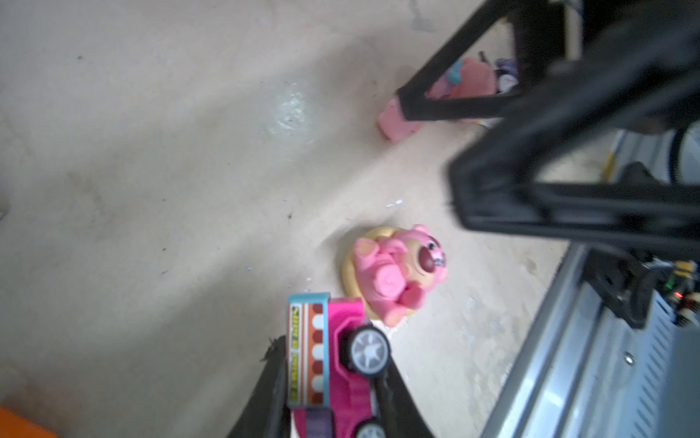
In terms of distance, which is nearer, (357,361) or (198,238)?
(357,361)

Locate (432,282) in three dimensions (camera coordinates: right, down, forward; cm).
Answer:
(5.6, 3.8, 14.1)

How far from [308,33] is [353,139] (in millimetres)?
94

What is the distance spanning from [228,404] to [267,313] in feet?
0.141

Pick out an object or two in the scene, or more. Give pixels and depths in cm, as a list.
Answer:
- pink car (333,360): 7.6 cm

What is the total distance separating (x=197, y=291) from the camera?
13.3cm

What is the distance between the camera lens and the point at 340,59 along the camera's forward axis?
0.206 meters

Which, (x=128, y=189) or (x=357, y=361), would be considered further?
(x=128, y=189)

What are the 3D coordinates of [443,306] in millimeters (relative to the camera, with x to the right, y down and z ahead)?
(78, 64, 177)

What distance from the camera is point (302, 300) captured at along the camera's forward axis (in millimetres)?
80

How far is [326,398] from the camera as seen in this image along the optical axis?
0.071m

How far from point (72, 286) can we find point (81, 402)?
0.159ft

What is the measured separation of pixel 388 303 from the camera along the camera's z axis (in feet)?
0.446

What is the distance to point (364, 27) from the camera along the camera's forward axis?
0.738 feet

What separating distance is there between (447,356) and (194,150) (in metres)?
0.210

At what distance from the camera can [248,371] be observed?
0.431 feet

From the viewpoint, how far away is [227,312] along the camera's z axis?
0.443 feet

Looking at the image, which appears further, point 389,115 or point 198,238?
point 389,115
